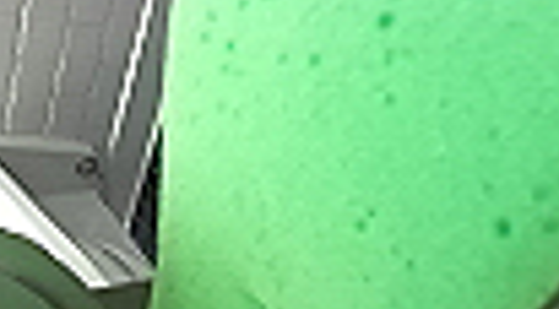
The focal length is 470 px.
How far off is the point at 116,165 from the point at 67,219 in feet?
0.776

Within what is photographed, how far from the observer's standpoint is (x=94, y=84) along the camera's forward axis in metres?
1.194

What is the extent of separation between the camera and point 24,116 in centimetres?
112.3

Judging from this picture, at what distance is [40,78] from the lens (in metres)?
1.110

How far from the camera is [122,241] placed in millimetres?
1159

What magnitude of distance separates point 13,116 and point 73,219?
0.853 feet

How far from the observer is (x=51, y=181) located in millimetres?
1128

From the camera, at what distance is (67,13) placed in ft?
3.565

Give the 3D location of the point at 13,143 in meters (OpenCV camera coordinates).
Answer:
(-0.574, -0.022, 1.087)

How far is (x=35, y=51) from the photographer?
1080 mm

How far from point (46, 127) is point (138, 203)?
27.9 centimetres

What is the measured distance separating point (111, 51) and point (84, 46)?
6.2 cm

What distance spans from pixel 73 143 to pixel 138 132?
0.151m

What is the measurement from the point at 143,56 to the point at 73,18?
17.5cm

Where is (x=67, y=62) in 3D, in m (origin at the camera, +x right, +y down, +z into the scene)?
(-0.476, -0.208, 1.133)

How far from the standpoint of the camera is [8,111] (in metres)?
1.097

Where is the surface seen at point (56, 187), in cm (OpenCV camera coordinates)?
(-50.9, 7.6, 113.9)

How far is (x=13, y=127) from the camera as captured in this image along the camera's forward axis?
1114mm
